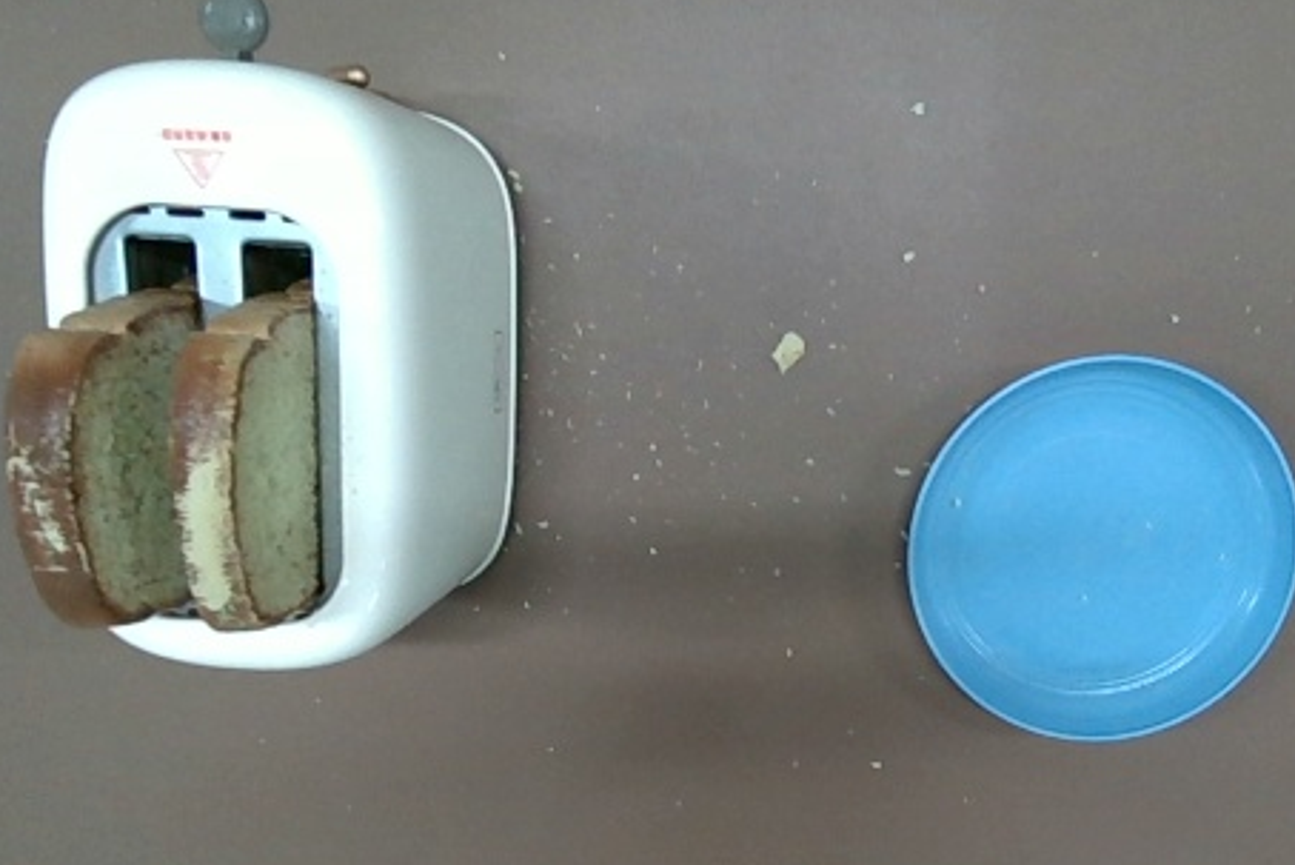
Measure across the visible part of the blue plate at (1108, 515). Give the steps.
True size ≈ 19.6 cm
Edge pixels: (1105, 358), (1105, 737)
Size in the image = 737 − 358 = 379 px
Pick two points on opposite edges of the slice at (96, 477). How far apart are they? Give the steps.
True size ≈ 10.3 cm
Edge pixels: (91, 624), (104, 305)
Size in the image = √((104 − 91)² + (624 − 305)²) = 319 px
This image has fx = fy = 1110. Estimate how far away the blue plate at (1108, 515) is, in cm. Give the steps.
Depth = focal length × true size ÷ size in the image = 1110 × 19.6 ÷ 379 = 57.4 cm
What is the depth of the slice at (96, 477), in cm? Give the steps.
Depth = focal length × true size ÷ size in the image = 1110 × 10.3 ÷ 319 = 35.8 cm
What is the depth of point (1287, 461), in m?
0.57
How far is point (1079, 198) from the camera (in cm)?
53.9
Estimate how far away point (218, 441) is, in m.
0.33
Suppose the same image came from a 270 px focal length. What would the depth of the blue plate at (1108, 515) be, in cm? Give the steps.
Depth = focal length × true size ÷ size in the image = 270 × 19.6 ÷ 379 = 14.0 cm
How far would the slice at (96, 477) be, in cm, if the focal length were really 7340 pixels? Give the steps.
Depth = focal length × true size ÷ size in the image = 7340 × 10.3 ÷ 319 = 237.0 cm
